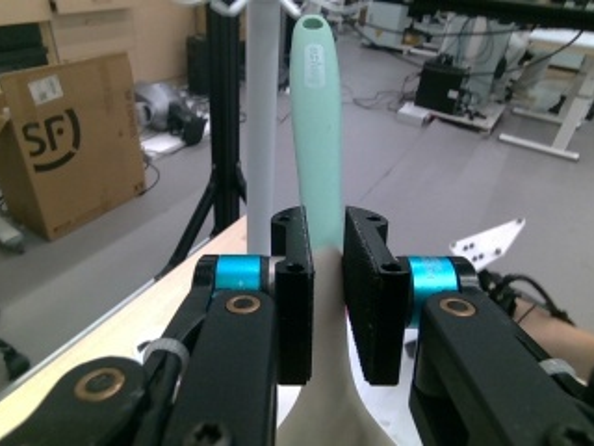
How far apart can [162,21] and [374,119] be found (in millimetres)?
1745

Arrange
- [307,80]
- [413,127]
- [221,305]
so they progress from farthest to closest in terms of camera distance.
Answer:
[413,127] > [307,80] > [221,305]

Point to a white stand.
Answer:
(260, 119)

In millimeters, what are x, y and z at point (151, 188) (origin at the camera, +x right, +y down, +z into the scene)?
(-752, -177, 2048)

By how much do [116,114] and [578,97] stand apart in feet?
9.910

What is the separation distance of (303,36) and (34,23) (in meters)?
2.782

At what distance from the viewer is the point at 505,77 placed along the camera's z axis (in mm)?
3406

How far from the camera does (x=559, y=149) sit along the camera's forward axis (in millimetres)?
2916

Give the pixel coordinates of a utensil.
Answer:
(318, 119)

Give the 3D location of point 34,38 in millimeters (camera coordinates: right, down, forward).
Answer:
(-1514, -1066, 2245)

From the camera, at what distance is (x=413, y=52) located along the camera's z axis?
500.3 cm

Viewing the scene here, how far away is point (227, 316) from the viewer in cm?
6.7

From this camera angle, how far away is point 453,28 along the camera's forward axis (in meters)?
3.264

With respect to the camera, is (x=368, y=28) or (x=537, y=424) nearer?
(x=537, y=424)

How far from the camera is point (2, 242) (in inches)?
59.05

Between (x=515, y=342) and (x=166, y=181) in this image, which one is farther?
(x=166, y=181)

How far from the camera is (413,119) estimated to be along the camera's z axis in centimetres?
315.4

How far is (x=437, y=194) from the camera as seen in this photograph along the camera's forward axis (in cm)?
227.1

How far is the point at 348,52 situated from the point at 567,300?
4.315 meters
